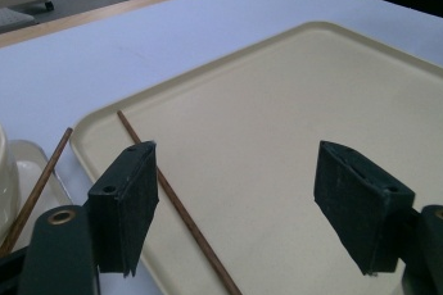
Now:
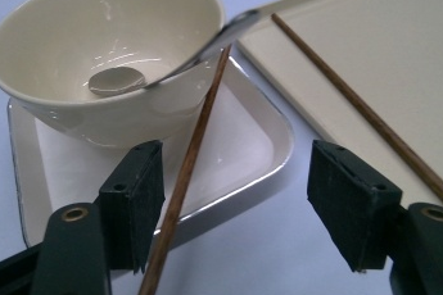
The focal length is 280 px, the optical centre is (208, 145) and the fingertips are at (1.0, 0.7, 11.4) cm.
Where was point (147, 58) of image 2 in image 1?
out of view
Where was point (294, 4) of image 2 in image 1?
[141, 99]
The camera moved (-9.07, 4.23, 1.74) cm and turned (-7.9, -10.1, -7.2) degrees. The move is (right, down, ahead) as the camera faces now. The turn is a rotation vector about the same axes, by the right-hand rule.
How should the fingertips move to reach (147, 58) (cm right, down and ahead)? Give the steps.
Same point in image 1: out of view, so can't triangulate
Estimated depth ≈ 20.6 cm
Right of the camera = (x − centre x) × depth / focal length = (147 − 208) × 20.6 / 280 = -4.5 cm
Down from the camera = (y − centre y) × depth / focal length = (58 − 145) × 20.6 / 280 = -6.4 cm
From the fingertips = (right, down, depth) − fingertips = (-4.5, -6.4, 20.6) − (1.0, 0.7, 11.4) = (-5.5, -7.1, 9.2) cm
Between the fingers? no
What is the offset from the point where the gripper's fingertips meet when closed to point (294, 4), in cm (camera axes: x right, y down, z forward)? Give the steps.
Same point in image 1: (141, 99)
Lens distortion: small
Without the rotation = (141, 99) rotated by (7.9, 10.1, 7.2) degrees = (199, 55)
Disparity in x = 199 − 294 = -95 px
Pixels from centre = 199 − 208 = -9 px
Depth = (focal length × move right − pixels from centre × move ahead) / disparity = (280 × (-9.07) − (-9) × 1.74) / (-95) = (-2539.6 − (-15.66)) / (-95) = -2523.94 / (-95) = 26.6 cm
Right of the camera ≈ 8.2 cm
Down from the camera ≈ -13.6 cm
From the fingertips = (right, down, depth) − fingertips = (8.2, -13.6, 26.6) − (1.0, 0.7, 11.4) = (7.2, -14.3, 15.2) cm
Between the fingers? no
